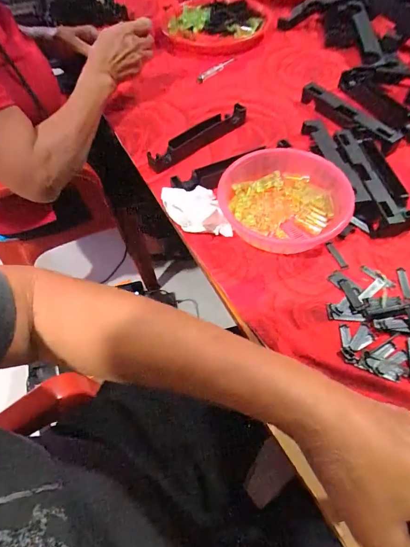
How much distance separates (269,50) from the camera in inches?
28.70

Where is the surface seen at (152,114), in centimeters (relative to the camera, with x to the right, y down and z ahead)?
(-9.5, -28.8, 58.7)

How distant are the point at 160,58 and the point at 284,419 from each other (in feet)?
2.387

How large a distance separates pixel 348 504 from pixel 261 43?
34.96 inches

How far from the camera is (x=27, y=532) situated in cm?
18.4

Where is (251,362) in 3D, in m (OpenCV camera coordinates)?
(0.029, 0.056, 0.208)

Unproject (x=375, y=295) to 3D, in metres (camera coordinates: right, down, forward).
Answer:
(0.203, 0.026, 0.396)

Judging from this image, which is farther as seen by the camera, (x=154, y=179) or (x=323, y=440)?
(x=154, y=179)

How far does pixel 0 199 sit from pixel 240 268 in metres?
0.406

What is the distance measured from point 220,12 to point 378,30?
35.7cm

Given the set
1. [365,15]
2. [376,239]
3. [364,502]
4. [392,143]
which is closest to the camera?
[364,502]

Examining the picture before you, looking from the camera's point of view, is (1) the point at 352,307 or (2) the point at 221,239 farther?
(2) the point at 221,239

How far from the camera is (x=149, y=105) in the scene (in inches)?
24.21

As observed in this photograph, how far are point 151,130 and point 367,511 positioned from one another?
593mm

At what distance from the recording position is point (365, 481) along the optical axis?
0.585ft

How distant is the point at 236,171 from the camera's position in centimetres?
46.1

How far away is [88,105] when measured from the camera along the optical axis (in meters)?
0.643

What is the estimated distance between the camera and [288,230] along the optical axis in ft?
1.481

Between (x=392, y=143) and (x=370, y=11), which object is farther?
(x=370, y=11)

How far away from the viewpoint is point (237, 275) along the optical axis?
1.361 feet

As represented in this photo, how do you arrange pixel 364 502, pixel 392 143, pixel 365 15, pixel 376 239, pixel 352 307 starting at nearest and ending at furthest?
pixel 364 502 < pixel 352 307 < pixel 376 239 < pixel 392 143 < pixel 365 15

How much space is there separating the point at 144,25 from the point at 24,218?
1.266 ft

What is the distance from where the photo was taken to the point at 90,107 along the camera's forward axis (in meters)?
0.646
